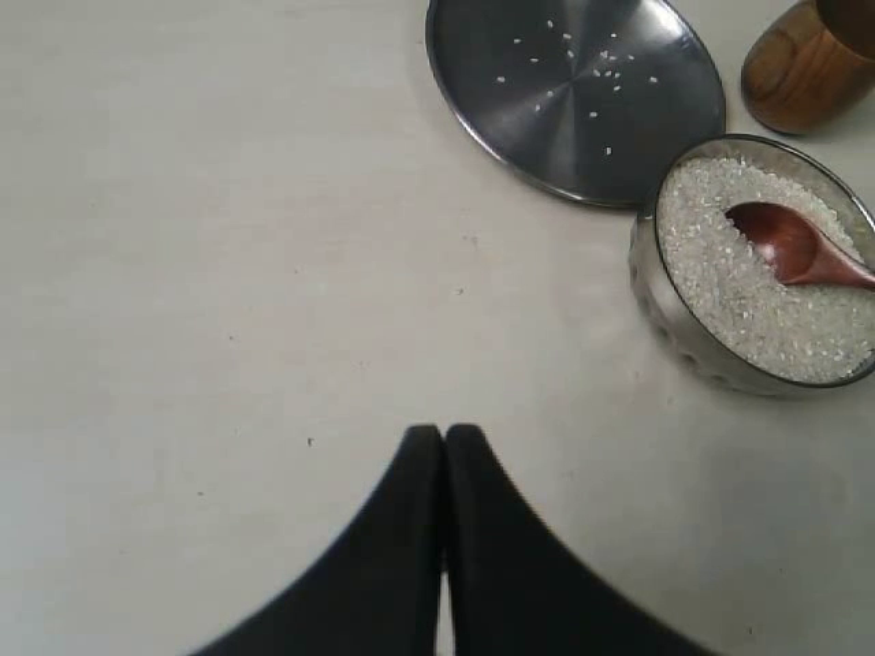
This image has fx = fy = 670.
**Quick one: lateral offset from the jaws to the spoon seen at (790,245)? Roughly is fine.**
right: 18 centimeters

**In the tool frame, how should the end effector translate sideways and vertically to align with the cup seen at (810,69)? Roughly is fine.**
right: 22 centimeters, up: 6 centimeters

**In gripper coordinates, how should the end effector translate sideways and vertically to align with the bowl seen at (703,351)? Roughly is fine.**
right: 12 centimeters, down: 6 centimeters

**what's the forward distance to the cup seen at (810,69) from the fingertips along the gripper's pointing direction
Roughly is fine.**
about 33 centimeters

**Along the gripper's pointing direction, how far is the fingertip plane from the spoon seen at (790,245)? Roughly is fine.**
about 24 centimeters

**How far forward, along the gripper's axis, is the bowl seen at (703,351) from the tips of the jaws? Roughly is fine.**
about 19 centimeters

